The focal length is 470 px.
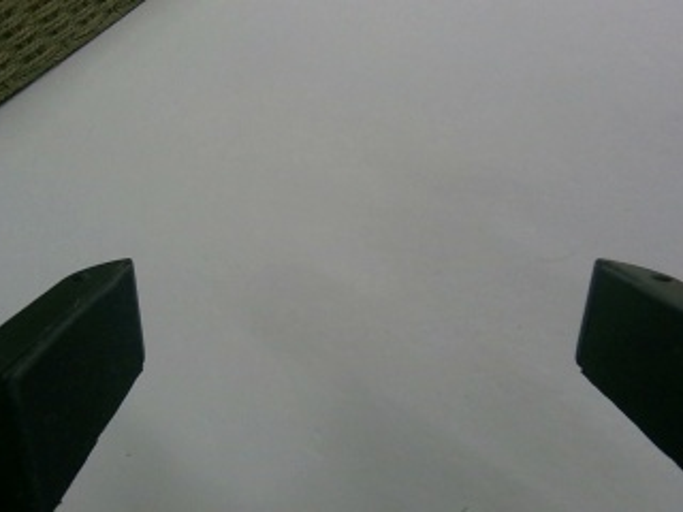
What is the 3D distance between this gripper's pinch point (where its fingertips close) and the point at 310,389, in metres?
0.088

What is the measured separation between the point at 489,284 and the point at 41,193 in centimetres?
26.6

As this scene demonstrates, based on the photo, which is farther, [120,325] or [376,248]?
[376,248]

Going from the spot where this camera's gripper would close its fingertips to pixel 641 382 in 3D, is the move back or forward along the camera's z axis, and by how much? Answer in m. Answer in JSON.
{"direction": "back", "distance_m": 0.030}

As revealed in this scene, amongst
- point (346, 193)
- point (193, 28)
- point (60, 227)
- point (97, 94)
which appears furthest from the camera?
point (193, 28)

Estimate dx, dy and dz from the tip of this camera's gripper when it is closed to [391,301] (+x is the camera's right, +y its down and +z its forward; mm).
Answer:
(19, 13, 88)

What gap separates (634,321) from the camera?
3.29 inches

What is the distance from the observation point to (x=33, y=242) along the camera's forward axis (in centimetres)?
25.6

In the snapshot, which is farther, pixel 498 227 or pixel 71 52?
pixel 71 52

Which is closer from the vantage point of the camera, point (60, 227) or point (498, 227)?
point (498, 227)

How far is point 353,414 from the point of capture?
0.178 m

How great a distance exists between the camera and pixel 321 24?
32.0 centimetres

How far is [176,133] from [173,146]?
0.011 meters

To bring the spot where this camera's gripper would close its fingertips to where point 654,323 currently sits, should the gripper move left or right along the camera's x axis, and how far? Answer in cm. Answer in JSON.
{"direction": "right", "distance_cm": 5.0}

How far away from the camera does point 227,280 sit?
0.722 ft

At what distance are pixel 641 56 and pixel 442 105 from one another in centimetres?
10.5

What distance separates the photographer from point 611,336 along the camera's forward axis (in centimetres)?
8.9

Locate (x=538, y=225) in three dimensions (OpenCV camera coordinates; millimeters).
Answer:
(86, -14, 208)

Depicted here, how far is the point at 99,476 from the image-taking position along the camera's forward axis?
0.180 meters

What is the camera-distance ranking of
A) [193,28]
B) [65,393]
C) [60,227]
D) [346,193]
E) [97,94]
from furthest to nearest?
[193,28] → [97,94] → [60,227] → [346,193] → [65,393]

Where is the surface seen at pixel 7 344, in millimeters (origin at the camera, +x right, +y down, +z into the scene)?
(-45, 12, 60)

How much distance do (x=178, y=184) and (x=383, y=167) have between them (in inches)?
4.58

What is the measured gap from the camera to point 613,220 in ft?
0.668

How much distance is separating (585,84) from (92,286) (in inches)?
10.21

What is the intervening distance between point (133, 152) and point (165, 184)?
1.65 inches

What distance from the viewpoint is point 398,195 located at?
0.230 m

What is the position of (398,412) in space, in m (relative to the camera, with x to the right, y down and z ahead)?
(0.021, 0.059, 0.176)
